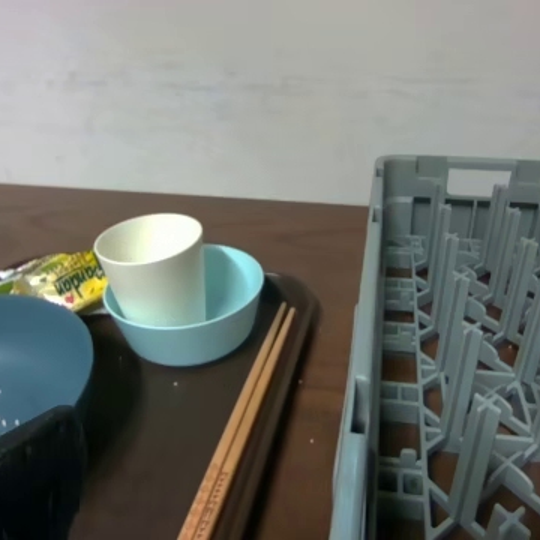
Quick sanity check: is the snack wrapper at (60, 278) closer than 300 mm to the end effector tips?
No.
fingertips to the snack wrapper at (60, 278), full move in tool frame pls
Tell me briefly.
You'd move 207 mm left, 98 mm down and 278 mm forward.
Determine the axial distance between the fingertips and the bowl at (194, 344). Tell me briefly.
Estimated 214 mm.
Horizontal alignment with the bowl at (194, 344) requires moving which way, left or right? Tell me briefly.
I'd say left.
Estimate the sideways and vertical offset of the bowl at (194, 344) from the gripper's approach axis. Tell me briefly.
Shift 86 mm left and 118 mm down.
